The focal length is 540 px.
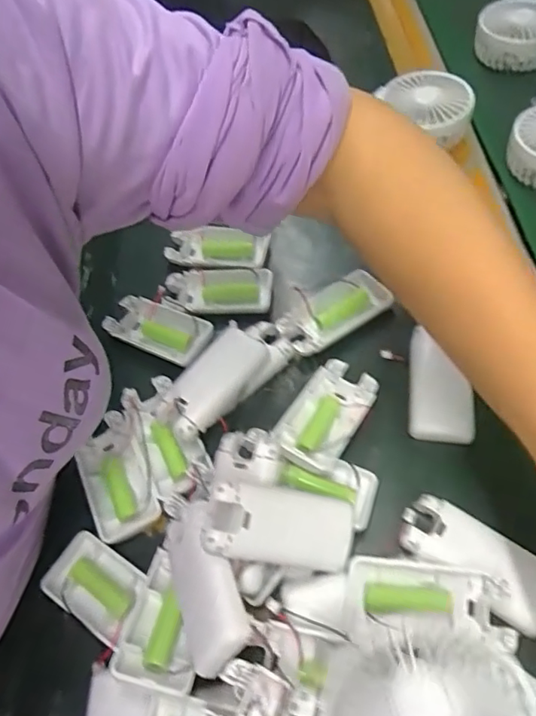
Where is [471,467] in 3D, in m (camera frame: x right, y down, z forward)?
(0.143, 0.077, 0.380)

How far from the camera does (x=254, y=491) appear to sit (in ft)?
1.04

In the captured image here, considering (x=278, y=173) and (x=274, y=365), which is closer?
(x=278, y=173)

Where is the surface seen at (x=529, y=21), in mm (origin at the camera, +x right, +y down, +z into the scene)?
(279, -358, 578)

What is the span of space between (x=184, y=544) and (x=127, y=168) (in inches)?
8.57

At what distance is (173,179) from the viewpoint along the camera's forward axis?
9.28 inches

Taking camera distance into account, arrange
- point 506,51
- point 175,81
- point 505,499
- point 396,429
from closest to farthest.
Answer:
1. point 175,81
2. point 505,499
3. point 396,429
4. point 506,51

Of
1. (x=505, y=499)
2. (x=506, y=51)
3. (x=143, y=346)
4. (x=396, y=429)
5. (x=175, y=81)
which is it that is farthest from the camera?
(x=506, y=51)

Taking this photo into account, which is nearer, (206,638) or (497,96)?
(206,638)

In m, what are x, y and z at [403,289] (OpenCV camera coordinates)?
(0.073, -0.037, 0.294)

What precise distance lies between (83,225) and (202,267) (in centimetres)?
21.1

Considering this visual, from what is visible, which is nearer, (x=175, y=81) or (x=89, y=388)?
(x=175, y=81)

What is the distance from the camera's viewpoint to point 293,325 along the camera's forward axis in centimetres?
44.3

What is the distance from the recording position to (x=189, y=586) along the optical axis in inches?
12.04

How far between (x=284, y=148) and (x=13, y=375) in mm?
164

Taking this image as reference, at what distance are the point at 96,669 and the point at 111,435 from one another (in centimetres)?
15.9

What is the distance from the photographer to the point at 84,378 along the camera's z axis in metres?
0.31

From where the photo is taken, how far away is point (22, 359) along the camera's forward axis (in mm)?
256

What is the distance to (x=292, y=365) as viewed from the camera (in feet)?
1.43

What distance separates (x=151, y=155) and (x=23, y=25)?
0.06 m

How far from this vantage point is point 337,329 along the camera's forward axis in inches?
17.07

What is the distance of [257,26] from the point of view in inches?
9.60
